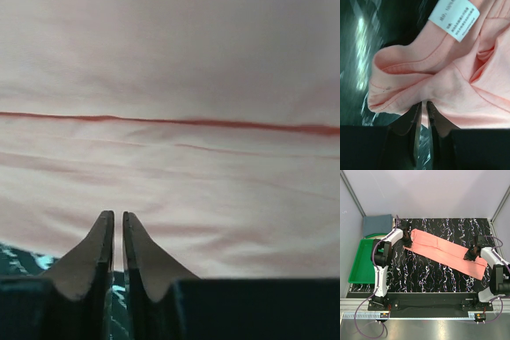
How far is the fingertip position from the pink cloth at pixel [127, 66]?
approx. 80 mm

